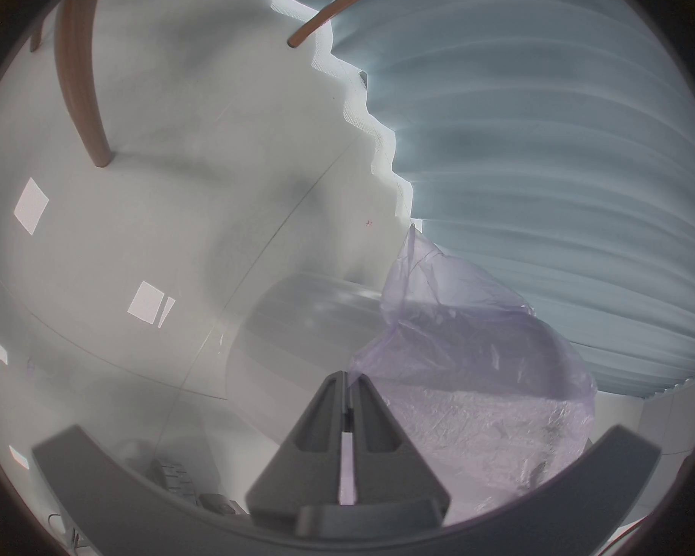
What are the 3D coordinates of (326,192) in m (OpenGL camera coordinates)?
(-0.051, 0.212, -0.460)

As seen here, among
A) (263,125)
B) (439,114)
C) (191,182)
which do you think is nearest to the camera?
(191,182)

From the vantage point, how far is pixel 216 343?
31.9cm

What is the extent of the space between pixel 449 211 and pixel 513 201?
0.233 m

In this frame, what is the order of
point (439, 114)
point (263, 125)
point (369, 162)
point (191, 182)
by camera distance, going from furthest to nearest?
point (369, 162)
point (439, 114)
point (263, 125)
point (191, 182)

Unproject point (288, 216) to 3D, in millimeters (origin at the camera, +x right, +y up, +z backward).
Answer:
(-124, 129, -393)

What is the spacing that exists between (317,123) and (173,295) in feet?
1.505

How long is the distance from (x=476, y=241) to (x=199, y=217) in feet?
2.807

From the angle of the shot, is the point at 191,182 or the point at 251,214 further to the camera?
the point at 251,214

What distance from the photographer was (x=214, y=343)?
0.315 m

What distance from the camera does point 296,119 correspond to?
336 millimetres

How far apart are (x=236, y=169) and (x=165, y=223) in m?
0.150

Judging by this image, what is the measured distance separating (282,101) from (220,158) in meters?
0.184

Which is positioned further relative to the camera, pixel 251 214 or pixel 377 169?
pixel 377 169

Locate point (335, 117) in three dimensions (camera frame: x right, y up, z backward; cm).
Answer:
(-2.8, 40.6, -40.9)

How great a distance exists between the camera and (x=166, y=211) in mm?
219

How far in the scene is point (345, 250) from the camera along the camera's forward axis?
1.784 feet

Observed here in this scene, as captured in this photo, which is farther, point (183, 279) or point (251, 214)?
point (251, 214)

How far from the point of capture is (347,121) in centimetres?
44.1

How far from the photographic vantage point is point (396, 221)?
29.12 inches

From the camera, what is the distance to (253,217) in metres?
0.333

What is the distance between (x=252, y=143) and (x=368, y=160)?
0.381m

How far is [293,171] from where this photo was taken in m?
0.373
